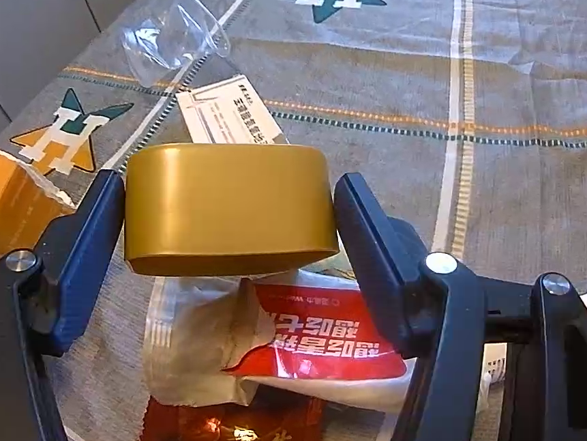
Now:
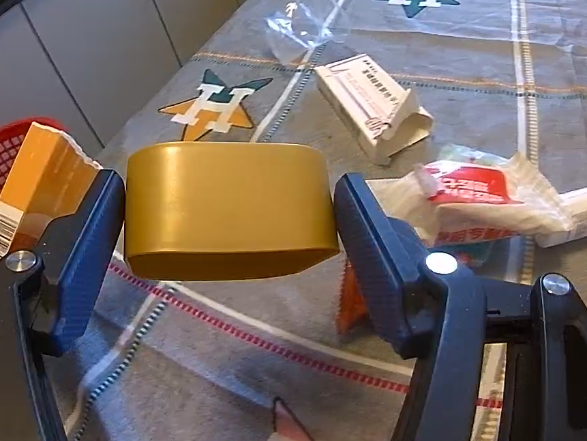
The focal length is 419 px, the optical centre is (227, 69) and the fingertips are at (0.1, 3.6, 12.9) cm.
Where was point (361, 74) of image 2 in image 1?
[232, 105]
